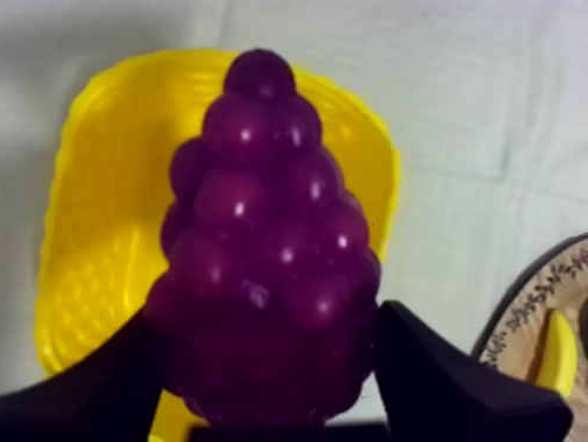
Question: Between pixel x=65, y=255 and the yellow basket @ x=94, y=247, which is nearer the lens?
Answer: Closer: pixel x=65, y=255

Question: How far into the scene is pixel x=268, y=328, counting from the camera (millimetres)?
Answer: Pixel x=268, y=328 sits about 111 mm away.

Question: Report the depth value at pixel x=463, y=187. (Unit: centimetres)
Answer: Pixel x=463, y=187 sits about 37.0 cm away.

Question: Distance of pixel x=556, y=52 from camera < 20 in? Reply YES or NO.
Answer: YES.

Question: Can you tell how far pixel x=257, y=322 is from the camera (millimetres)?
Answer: That's 111 mm.

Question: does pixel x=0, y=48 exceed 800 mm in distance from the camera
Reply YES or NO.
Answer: NO.

